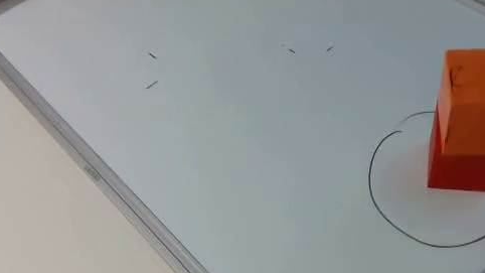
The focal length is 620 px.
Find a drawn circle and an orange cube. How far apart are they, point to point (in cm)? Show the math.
Drawn circle: at (439, 218), depth ≈ 46.2 cm
Orange cube: at (483, 99), depth ≈ 39.2 cm
Gap in the image plane ≈ 7.5 cm
Depth gap = 46.2 - 39.2 = 7.0 cm
Total distance = √(gap in the image plane² + depth gap²) = √(7.5² + 7.0²) = 10.3 cm
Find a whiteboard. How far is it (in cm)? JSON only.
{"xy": [232, 104], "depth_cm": 55.3}
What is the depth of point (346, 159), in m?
0.50
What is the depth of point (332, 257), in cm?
45.0
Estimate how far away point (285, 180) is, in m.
0.50
